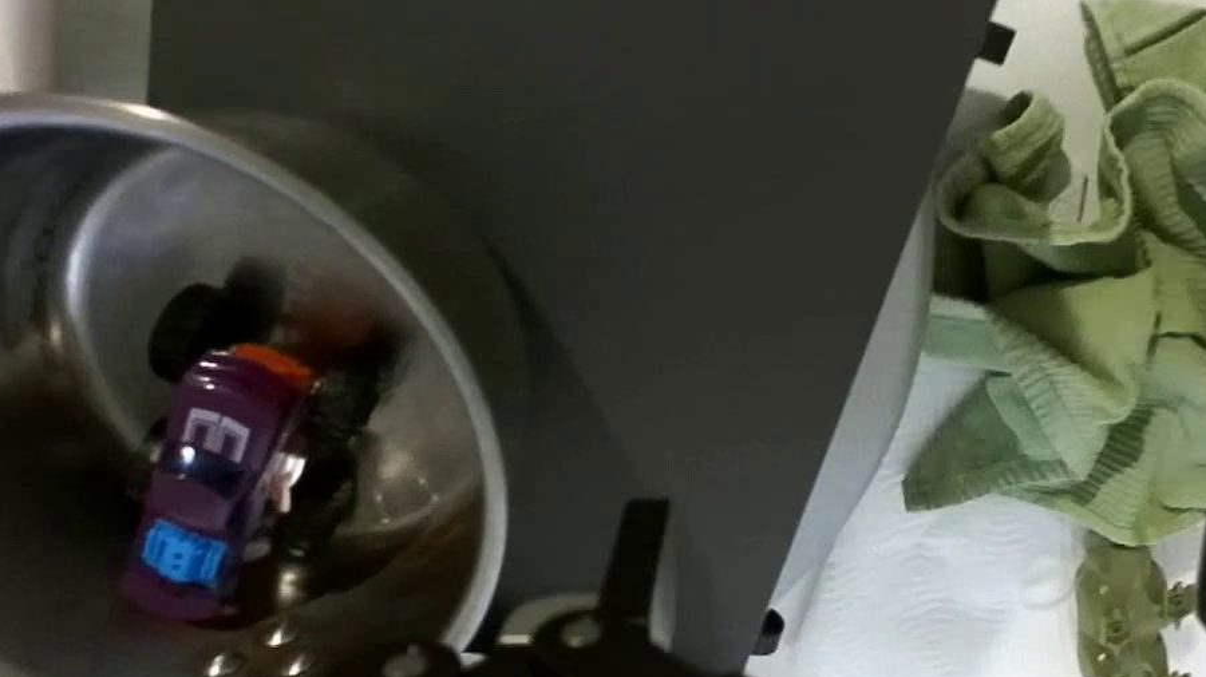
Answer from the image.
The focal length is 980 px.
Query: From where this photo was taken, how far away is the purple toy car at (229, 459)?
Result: Close to 242 mm.
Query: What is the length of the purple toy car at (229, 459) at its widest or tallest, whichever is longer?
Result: Best guess, 78 mm.
